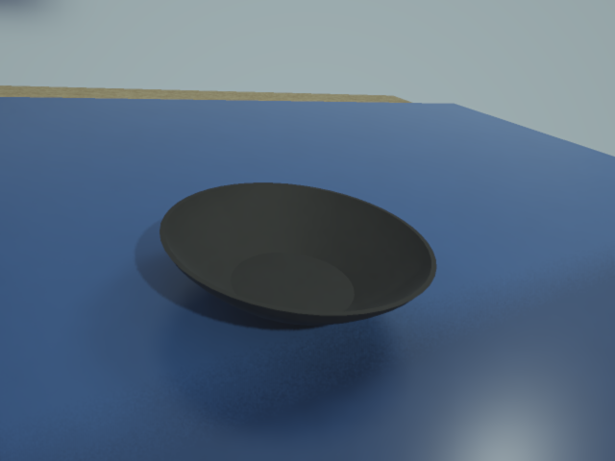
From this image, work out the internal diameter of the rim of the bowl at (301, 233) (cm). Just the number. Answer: 16
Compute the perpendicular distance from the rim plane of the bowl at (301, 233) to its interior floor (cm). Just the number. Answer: 4
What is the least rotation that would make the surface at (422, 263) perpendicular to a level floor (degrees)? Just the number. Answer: 38
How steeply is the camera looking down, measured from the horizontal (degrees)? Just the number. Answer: 26
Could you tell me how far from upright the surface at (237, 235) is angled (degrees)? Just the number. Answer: 52
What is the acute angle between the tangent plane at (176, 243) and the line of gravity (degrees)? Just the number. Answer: 42
